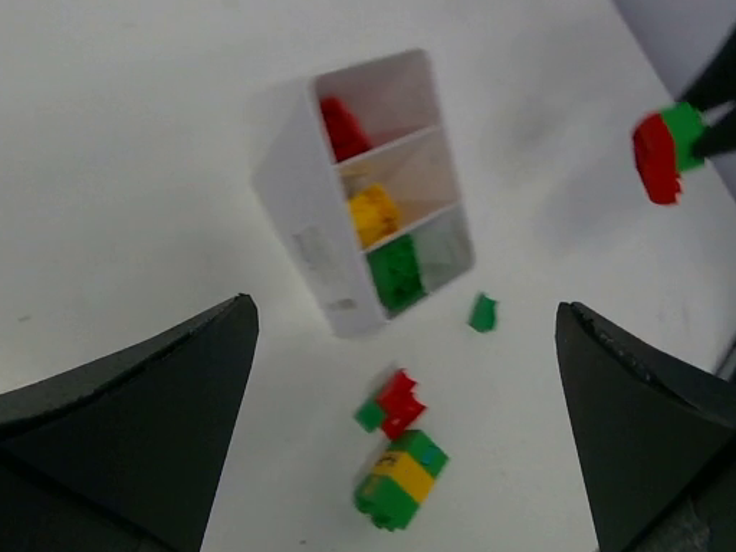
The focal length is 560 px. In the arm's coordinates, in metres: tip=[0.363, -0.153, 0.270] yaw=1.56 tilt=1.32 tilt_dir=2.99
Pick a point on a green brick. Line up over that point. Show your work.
Green brick: at (414, 442)
Going straight down, the gripper lands at: (220, 405)
Offset right in the picture ≈ 0.128 m
Offset up in the picture ≈ -0.018 m
Picture right, in the arm's axes = (cos(yaw), sin(yaw)) = (cos(1.56), sin(1.56)) = (0.011, 1.000)
Picture up, in the arm's axes = (-sin(yaw), cos(yaw)) = (-1.000, 0.011)
Move = offset right × picture right + offset up × picture up = 0.128 × (0.011, 1.000) + (-0.018) × (-1.000, 0.011) = (0.019, 0.128) m
Goal = tip + move = (0.363, -0.153) + (0.019, 0.128) = (0.382, -0.025) m
Distance to move = √(0.019² + 0.128²) = 0.129 m
Lined up already (within 0.02 m)? 0.129 ≥ 0.02, so no
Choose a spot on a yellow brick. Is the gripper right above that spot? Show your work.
Yellow brick: at (394, 463)
Going straight down, the gripper lands at: (220, 405)
Offset right in the picture ≈ 0.114 m
Offset up in the picture ≈ -0.032 m
Picture right, in the arm's axes = (cos(yaw), sin(yaw)) = (cos(1.56), sin(1.56)) = (0.011, 1.000)
Picture up, in the arm's axes = (-sin(yaw), cos(yaw)) = (-1.000, 0.011)
Move = offset right × picture right + offset up × picture up = 0.114 × (0.011, 1.000) + (-0.032) × (-1.000, 0.011) = (0.033, 0.114) m
Goal = tip + move = (0.363, -0.153) + (0.033, 0.114) = (0.396, -0.039) m
Distance to move = √(0.033² + 0.114²) = 0.119 m
Lined up (within 0.02 m)? 0.119 ≥ 0.02, so no
